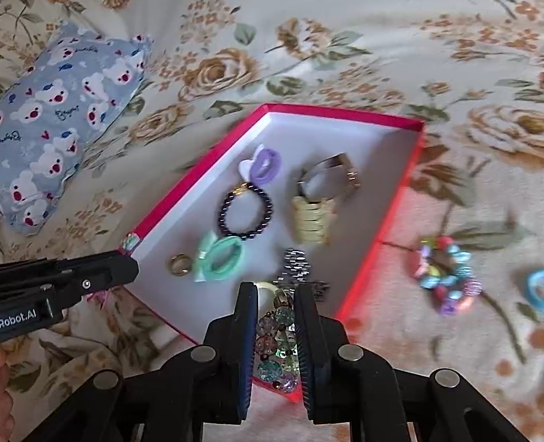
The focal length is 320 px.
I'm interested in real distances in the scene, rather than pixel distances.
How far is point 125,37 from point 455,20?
0.773 m

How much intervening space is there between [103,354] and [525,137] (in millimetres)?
492

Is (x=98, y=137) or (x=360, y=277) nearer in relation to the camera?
(x=360, y=277)

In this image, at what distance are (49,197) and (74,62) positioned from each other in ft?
1.044

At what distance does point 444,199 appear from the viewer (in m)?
0.250

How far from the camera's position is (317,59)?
0.494 meters

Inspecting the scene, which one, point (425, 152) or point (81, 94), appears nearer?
point (425, 152)

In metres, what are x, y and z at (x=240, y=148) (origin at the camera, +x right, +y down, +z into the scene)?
(-0.038, -0.089, 0.384)

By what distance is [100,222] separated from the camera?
42.7 cm

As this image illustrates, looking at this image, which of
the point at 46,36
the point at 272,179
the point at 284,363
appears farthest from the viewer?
the point at 46,36

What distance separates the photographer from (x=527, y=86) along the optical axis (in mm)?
290

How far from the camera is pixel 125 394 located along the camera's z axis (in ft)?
0.221

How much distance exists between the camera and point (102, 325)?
29.9cm

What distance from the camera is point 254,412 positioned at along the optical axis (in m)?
0.180

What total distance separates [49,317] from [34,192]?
1.742ft

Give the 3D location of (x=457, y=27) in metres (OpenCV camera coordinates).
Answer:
(0.300, -0.308, 0.381)

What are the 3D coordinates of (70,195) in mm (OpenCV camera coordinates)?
(-396, -47, 538)

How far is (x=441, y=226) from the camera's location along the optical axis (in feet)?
0.765

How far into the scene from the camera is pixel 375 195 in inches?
10.83

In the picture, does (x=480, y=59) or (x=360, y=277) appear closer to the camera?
(x=360, y=277)

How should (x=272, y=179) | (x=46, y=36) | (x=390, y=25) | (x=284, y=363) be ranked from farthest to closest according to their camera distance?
(x=46, y=36)
(x=390, y=25)
(x=272, y=179)
(x=284, y=363)

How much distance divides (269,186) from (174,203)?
10.2cm

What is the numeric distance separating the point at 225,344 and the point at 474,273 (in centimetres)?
19.1
